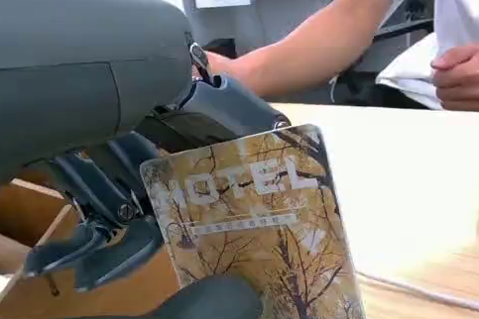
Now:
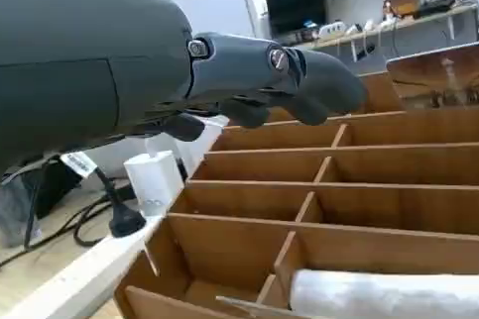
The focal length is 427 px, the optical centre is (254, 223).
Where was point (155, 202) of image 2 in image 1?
out of view
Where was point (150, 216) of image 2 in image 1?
out of view
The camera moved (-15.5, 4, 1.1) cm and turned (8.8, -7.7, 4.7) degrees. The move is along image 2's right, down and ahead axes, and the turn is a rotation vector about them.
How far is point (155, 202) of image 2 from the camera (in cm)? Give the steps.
Same point in image 1: out of view, so can't triangulate
Depth by eye ≈ 45.6 cm
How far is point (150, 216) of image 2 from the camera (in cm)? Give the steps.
Same point in image 1: out of view, so can't triangulate
Depth by eye ≈ 46.4 cm
